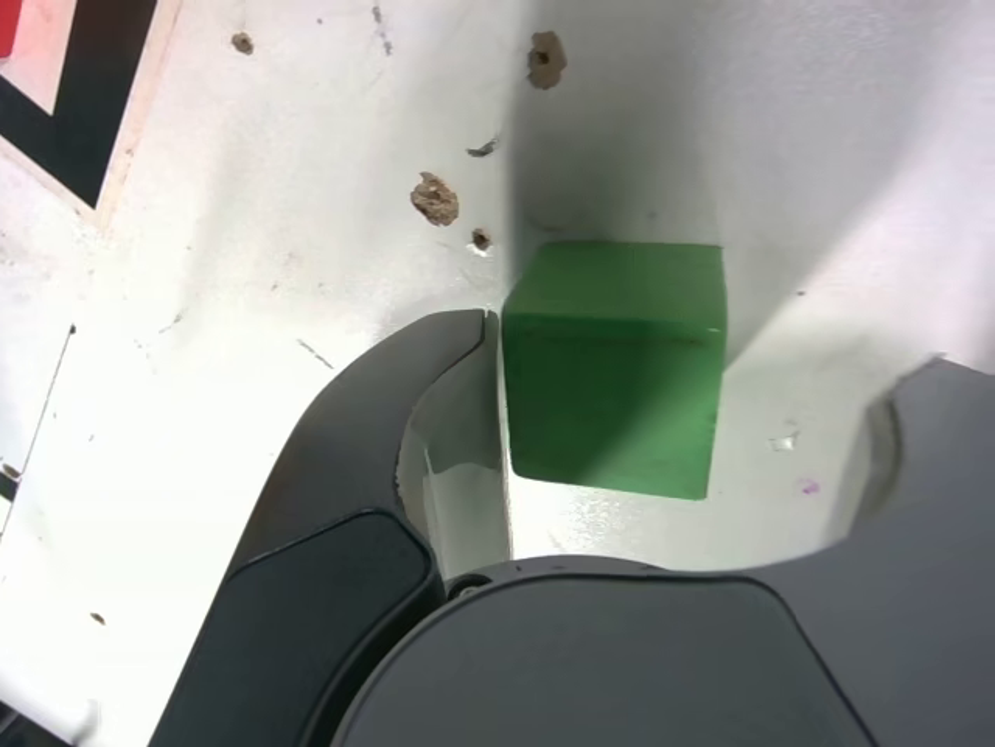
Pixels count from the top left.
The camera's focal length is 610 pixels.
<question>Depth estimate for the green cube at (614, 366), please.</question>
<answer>~4.1 in.</answer>
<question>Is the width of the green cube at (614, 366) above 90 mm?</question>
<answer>No.</answer>
